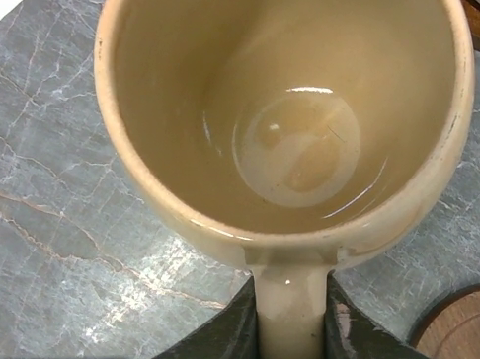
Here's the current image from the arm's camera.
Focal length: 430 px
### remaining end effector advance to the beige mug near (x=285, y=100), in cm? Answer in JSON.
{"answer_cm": 6.4}

